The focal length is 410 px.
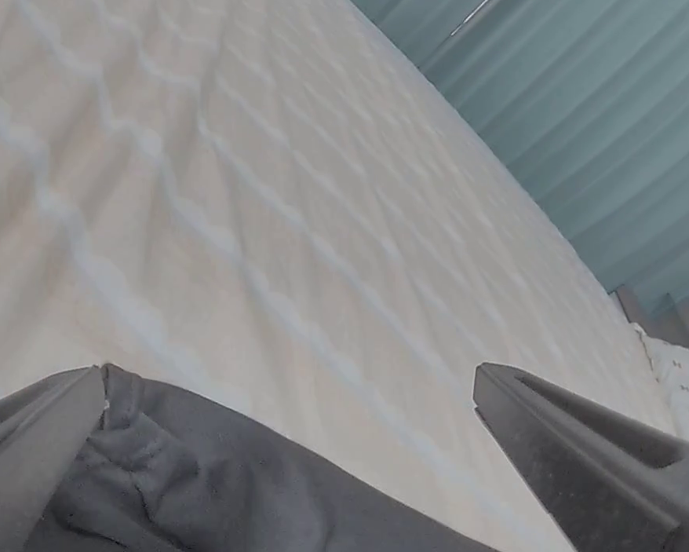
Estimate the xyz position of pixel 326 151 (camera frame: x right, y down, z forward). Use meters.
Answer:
(-0.017, -0.129, 0.416)

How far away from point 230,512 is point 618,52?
1.685 m

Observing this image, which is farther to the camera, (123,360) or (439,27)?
(439,27)

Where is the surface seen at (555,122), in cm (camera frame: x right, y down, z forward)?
(81.0, -53.0, 138.3)

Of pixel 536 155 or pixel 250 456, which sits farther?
pixel 536 155

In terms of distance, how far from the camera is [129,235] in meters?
0.203

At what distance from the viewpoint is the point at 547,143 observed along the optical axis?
1435 millimetres

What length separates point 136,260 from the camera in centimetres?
20.1

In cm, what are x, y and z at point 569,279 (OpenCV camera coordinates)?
(55.7, 2.9, 97.5)

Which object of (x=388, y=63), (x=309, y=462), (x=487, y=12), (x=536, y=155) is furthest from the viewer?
(x=536, y=155)

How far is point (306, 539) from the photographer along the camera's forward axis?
0.621 feet

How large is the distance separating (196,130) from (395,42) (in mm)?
1386

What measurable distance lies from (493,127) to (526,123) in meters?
0.130

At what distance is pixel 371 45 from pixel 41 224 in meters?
0.917

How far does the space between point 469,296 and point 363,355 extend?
0.226m

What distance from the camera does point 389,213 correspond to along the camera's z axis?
44.0 cm

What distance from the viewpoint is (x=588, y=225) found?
1.568 meters

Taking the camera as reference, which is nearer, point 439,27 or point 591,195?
point 439,27

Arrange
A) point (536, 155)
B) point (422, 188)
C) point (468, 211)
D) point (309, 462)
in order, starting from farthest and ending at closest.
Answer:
1. point (536, 155)
2. point (468, 211)
3. point (422, 188)
4. point (309, 462)

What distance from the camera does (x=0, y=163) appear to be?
6.28 inches

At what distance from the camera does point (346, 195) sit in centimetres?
39.7

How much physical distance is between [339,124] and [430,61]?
1144mm

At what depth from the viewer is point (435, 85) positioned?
1.428 meters
